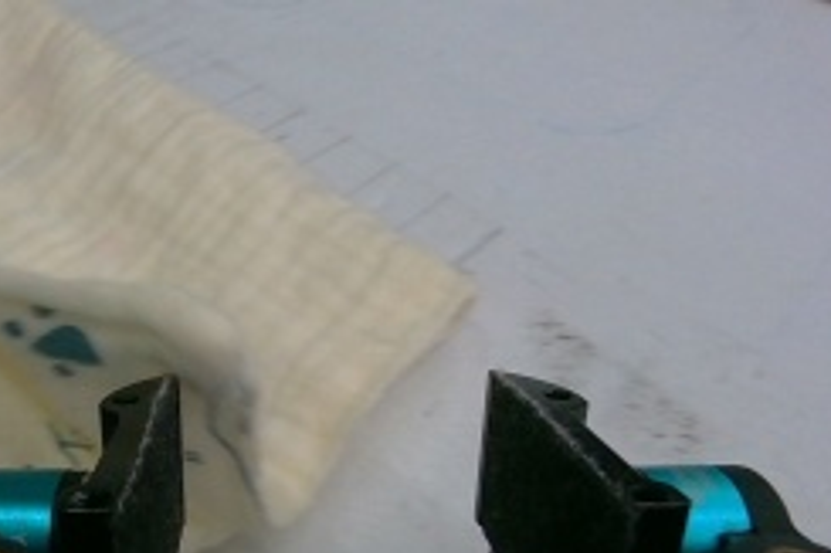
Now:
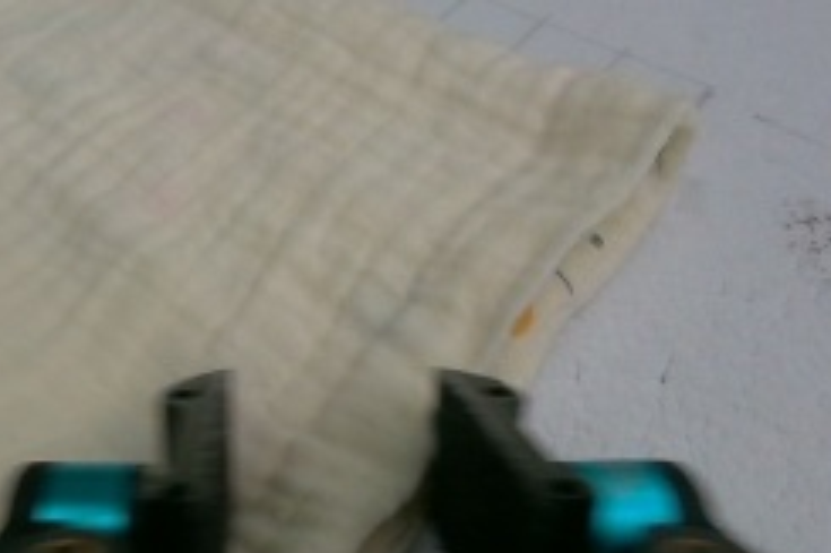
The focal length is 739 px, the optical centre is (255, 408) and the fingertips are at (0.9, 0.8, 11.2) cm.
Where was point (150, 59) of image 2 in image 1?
[84, 192]
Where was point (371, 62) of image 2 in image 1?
[249, 197]
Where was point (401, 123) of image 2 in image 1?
[269, 252]
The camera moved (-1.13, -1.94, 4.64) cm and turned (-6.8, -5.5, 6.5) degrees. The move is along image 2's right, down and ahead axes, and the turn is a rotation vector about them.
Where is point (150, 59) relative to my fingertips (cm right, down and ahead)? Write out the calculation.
In image 1: (84, 192)
Lens distortion: too large to triangulate
Depth by eye ≈ 16.5 cm
Right of the camera = (x - centre x) × depth / focal length = (150 - 255) × 16.5 / 739 = -2.3 cm
Down from the camera = (y - centre y) × depth / focal length = (59 - 408) × 16.5 / 739 = -7.8 cm
From the fingertips = (right, down, depth) - fingertips = (-2.3, -7.8, 16.5) - (0.9, 0.8, 11.2) = (-3.2, -8.6, 5.3) cm
If I closed now, would that point be between the fingertips? no
